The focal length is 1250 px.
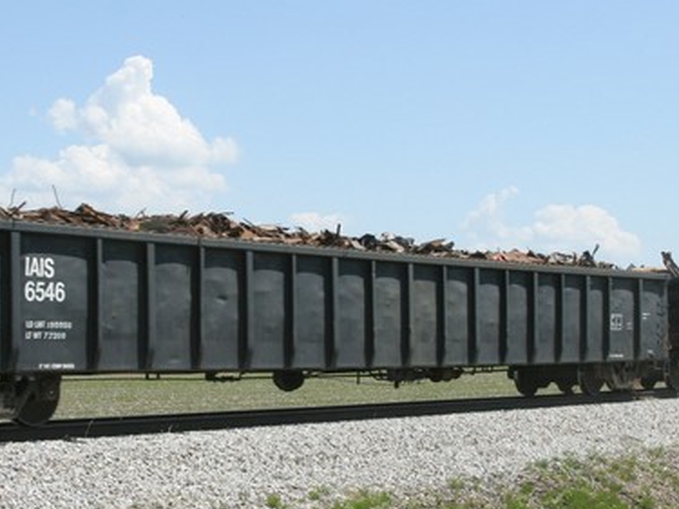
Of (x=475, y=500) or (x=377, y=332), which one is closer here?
(x=475, y=500)

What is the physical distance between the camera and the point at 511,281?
81.0ft

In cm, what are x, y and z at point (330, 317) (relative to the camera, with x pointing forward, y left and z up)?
(2041, 15, -104)

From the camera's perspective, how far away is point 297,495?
41.0 ft

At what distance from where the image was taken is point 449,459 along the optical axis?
15.3m

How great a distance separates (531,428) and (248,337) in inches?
173

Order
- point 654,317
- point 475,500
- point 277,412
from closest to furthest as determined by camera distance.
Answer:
1. point 475,500
2. point 277,412
3. point 654,317

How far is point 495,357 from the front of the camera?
24.1m

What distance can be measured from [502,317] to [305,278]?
5.82 m

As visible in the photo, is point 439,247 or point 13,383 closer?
point 13,383

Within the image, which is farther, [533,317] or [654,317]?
[654,317]

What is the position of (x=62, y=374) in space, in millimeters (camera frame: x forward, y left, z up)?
(16482, 3697, -1596)

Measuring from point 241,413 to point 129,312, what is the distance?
2.81 meters

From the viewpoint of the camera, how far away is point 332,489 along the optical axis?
42.3 feet

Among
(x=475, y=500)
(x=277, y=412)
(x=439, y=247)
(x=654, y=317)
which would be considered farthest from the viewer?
(x=654, y=317)

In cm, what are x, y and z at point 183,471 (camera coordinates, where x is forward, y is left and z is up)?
(1285, 161, -225)

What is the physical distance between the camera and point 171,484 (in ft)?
39.9

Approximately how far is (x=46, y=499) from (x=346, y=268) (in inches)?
410

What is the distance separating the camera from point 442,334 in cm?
2288

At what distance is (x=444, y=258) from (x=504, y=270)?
2.04m

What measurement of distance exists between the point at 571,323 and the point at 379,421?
30.9 ft

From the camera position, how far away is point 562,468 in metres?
15.6

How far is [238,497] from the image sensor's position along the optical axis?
1193cm
